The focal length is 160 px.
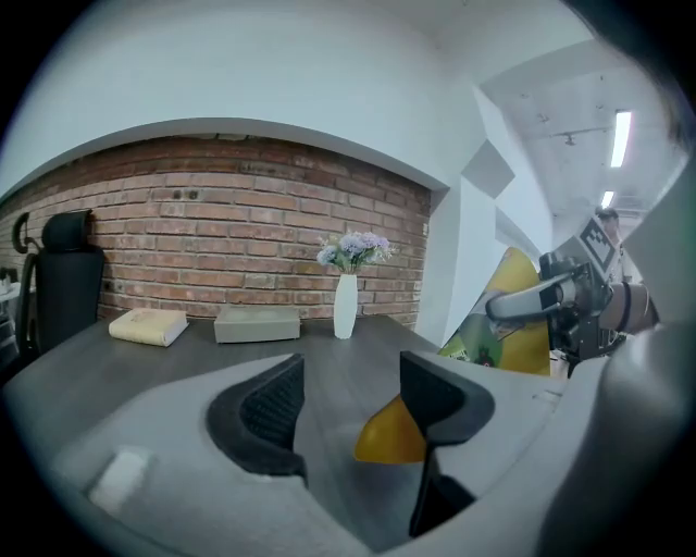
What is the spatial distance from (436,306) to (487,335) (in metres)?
0.708

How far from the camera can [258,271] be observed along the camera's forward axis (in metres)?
0.550

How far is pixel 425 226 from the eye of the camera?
0.831 meters

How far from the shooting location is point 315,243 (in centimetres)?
62.0

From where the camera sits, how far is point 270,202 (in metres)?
0.533

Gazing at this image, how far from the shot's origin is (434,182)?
2.198 ft

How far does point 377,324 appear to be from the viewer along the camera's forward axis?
0.668 meters

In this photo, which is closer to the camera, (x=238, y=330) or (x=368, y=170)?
(x=238, y=330)

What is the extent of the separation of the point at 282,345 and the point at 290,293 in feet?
0.726

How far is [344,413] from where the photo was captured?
24.1cm

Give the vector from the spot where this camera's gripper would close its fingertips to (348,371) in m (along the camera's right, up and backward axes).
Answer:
(-0.013, -0.180, -0.253)

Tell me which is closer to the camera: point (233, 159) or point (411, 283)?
point (233, 159)

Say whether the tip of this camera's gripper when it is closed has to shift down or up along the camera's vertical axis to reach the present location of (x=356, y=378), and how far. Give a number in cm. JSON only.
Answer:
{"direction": "down", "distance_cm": 18.5}

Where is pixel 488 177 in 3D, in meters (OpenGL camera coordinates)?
(0.741, 0.522, -0.650)

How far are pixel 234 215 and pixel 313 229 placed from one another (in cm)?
29.5

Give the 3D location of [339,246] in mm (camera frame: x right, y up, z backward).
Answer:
(-30, 79, -447)

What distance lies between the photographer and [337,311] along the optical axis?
0.516m

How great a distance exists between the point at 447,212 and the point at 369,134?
51.8cm

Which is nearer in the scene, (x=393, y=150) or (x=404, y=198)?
(x=393, y=150)

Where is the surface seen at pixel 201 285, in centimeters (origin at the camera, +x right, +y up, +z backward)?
(-53.6, -3.9, -47.2)

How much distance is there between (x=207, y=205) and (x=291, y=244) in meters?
0.347

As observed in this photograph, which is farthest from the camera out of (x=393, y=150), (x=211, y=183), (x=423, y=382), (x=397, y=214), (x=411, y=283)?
(x=411, y=283)

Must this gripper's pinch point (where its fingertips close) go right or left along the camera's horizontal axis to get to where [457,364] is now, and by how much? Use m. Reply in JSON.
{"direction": "right", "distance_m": 0.041}

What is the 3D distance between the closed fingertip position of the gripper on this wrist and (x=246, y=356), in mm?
397

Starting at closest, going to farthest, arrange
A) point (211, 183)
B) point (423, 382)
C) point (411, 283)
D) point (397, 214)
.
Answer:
point (423, 382) → point (211, 183) → point (397, 214) → point (411, 283)

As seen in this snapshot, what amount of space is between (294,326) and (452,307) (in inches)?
28.16

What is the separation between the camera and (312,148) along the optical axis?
553 millimetres
